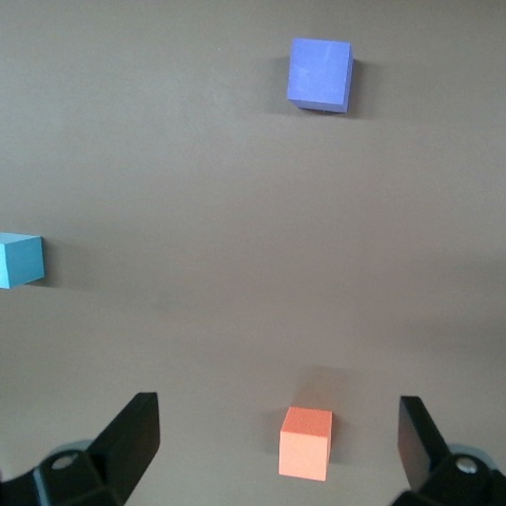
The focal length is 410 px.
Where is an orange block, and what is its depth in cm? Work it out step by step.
Location: (307, 443)
Edge pixels: (279, 440), (330, 446)
Size in pixels = sqrt((330 - 279)^2 + (446 - 440)^2) = 51 px
Physical size: about 6.3 cm
Depth = focal length * physical size / size in pixels = 410 * 6.3 / 51 = 50.6 cm
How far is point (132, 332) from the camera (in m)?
0.577
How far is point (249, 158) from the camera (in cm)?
50.4
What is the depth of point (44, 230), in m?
0.564
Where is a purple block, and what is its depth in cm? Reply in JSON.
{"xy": [319, 74], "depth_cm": 41.7}
